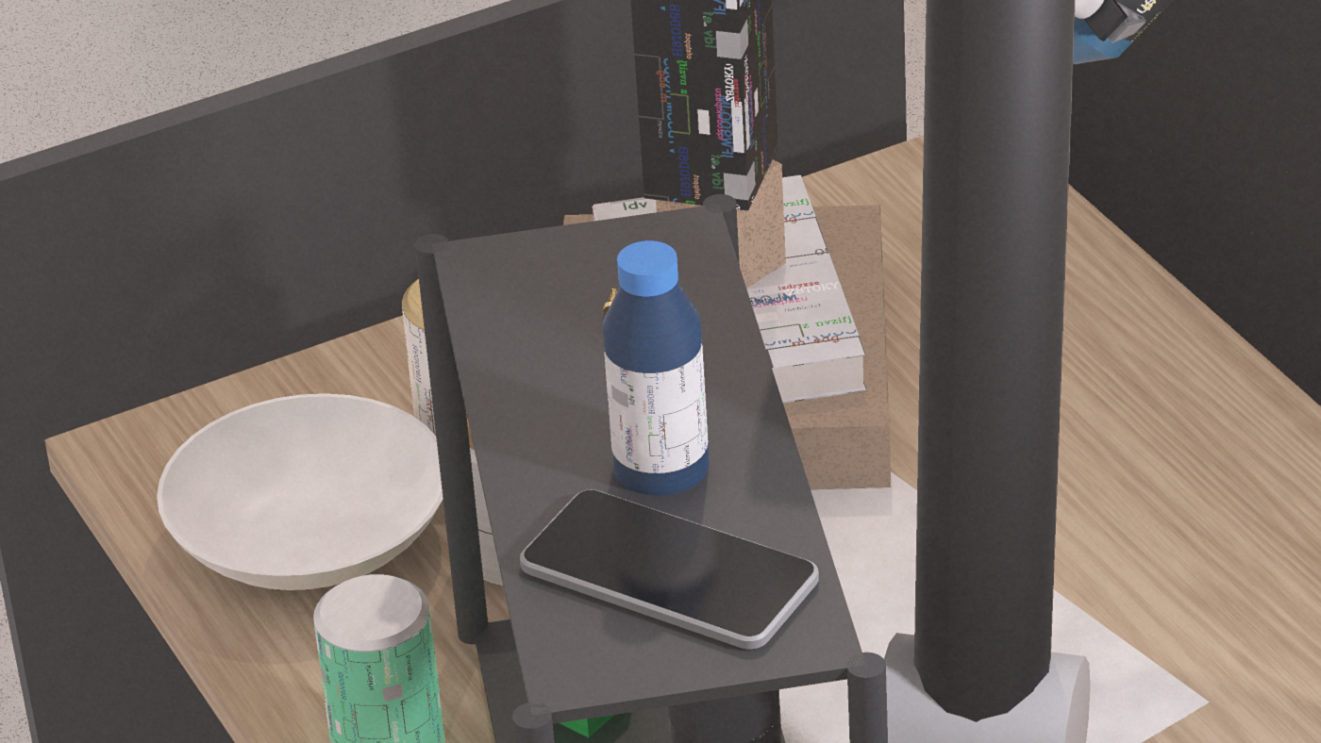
Operator: Is distance camera to point (988, 528) smaller than 1.2 m?
Robot: no
Operator: Please tell me the depth of the bowl at (302, 490) as seen from the camera. [meters]
Robot: 2.58
Operator: Give me the depth of the phone at (670, 569). [meters]
Robot: 2.03
Operator: What's the range from the camera to the bottle at (655, 375), in meters?
Robot: 2.05
Operator: Figure out whether point (142, 578) or point (1003, 41) is nearer the camera.
Robot: point (1003, 41)
Operator: Depth to point (609, 725), please. [meters]
Robot: 2.38
Operator: Determine whether point (285, 484) is located at a distance greater than 1.6 m from the camera.
Robot: yes
Operator: Along the viewing direction, how far away is point (523, 191), in meters?
Robot: 2.90
